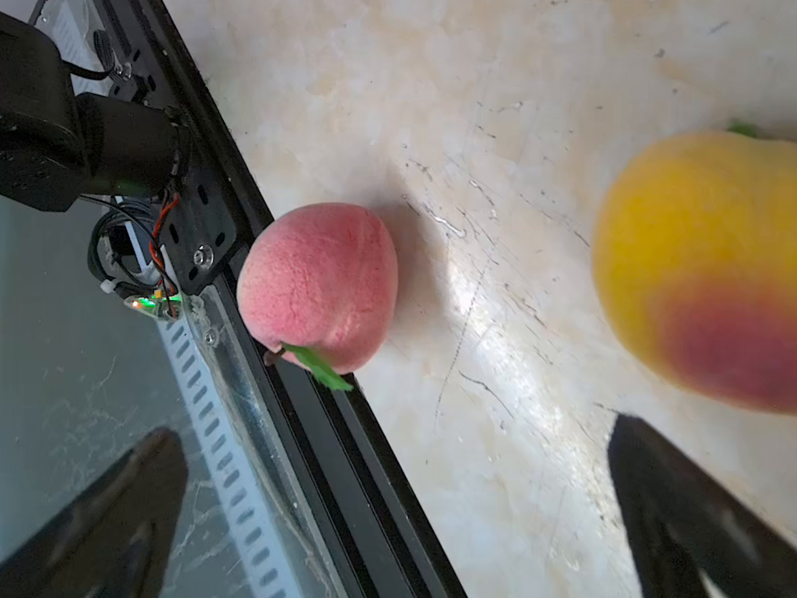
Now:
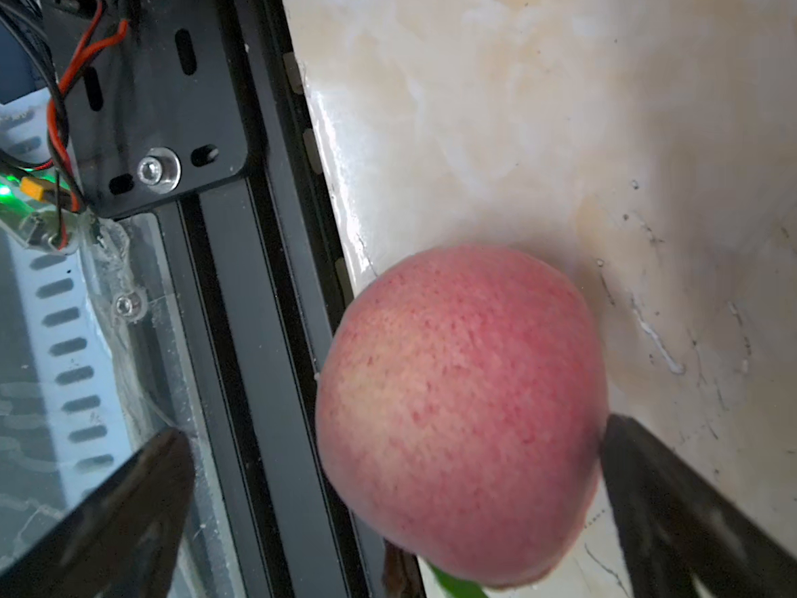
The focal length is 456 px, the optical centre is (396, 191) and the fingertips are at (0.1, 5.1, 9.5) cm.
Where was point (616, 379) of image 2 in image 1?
[435, 256]
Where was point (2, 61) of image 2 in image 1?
[143, 244]
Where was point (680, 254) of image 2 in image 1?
[438, 169]
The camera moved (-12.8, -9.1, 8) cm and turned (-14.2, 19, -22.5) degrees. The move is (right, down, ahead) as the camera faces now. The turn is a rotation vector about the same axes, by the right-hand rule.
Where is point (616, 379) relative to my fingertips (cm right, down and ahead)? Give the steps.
Same point in image 1: (435, 256)
Lens distortion: small
With the camera's turn undone = (435, 256) rotated by (14.2, -19, 22.5) degrees = (278, 124)
Shift in x = 278 − 616 = -338 px
Pixels from centre = 278 − 396 = -118 px
Depth = (focal length × move right − pixels from centre × move ahead) / shift = (456 × (-12.8) − (-118) × 8) / (-338) = (-5836.8 − (-944)) / (-338) = -4892.8 / (-338) = 14.5 cm
Right of the camera ≈ 7.0 cm
Down from the camera ≈ 5.6 cm
From the fingertips = (right, down, depth) − fingertips = (7.0, 5.6, 14.5) − (0.1, 5.1, 9.5) = (6.9, 0.5, 5.0) cm
Between the fingers? no
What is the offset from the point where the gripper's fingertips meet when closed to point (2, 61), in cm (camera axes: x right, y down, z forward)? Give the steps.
Same point in image 1: (143, 244)
Lens distortion: small, but non-square pixels can throw off triangulation
Depth by eye ≈ 19.0 cm
Right of the camera ≈ -16.5 cm
Down from the camera ≈ -5.0 cm
From the fingertips = (right, down, depth) − fingertips = (-16.5, -5.0, 19.0) − (0.1, 5.1, 9.5) = (-16.6, -10.1, 9.5) cm
Between the fingers? no
